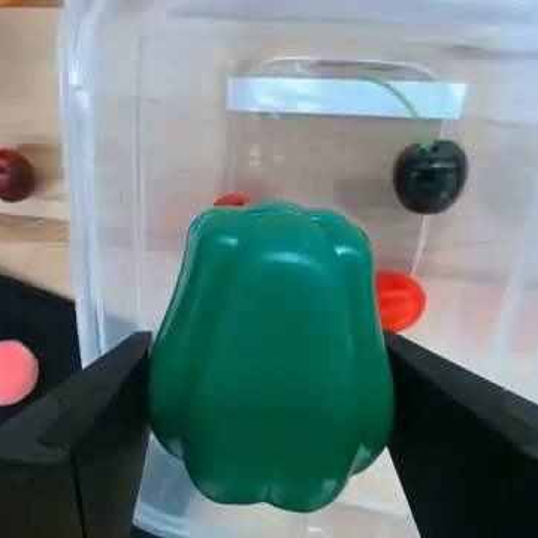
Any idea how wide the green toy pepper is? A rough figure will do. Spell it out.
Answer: four centimetres
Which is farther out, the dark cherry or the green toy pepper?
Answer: the dark cherry
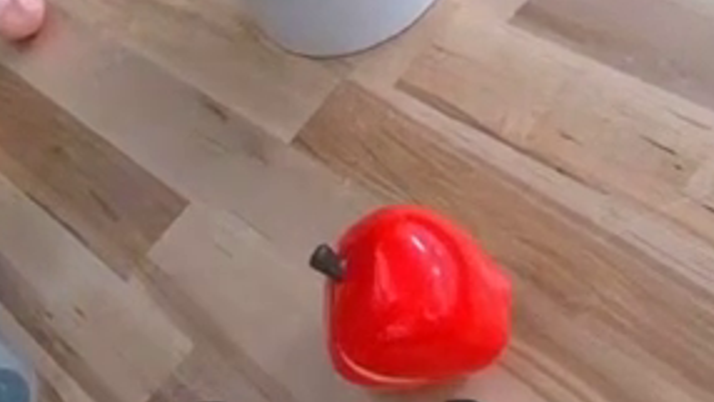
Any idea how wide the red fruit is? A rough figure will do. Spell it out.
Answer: six centimetres
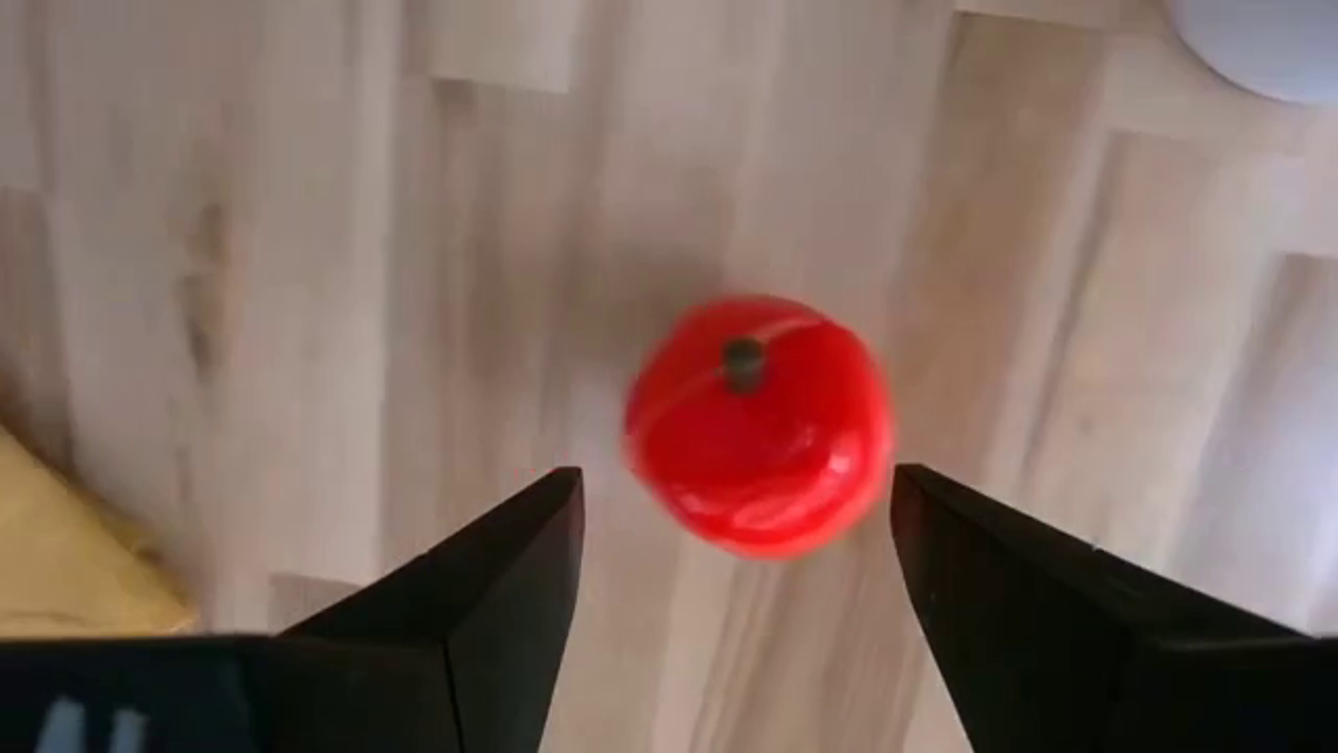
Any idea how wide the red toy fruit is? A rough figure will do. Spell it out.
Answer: five centimetres
